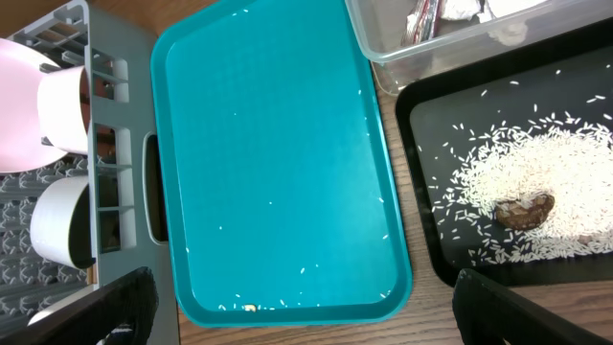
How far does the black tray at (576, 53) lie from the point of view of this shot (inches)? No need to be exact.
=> 10 inches
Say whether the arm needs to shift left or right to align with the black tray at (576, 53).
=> right
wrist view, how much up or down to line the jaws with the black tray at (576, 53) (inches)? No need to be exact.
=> 2 inches up
